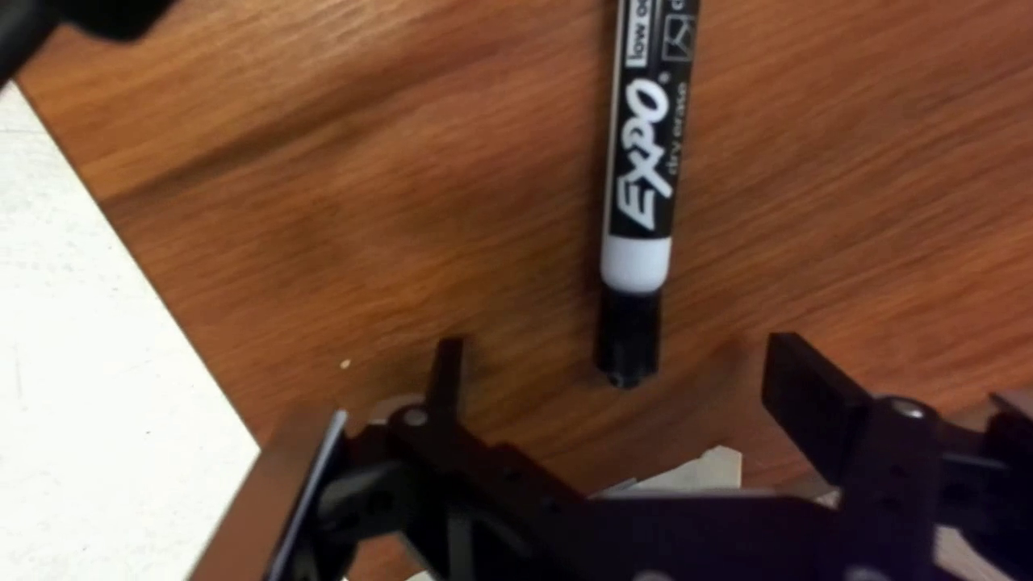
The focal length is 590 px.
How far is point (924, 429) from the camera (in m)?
0.10
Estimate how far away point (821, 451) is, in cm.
13.2
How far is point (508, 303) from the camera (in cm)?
15.7
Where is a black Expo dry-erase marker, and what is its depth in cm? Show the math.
Pixel: (646, 145)
Opposite edges: (605, 190), (675, 195)
Size in the image = √((675 - 605)² + (195 - 190)²) = 70 px
Real size ≈ 1.6 cm
Depth = focal length · real size / size in the image = 590 · 1.6 / 70 = 13.5 cm
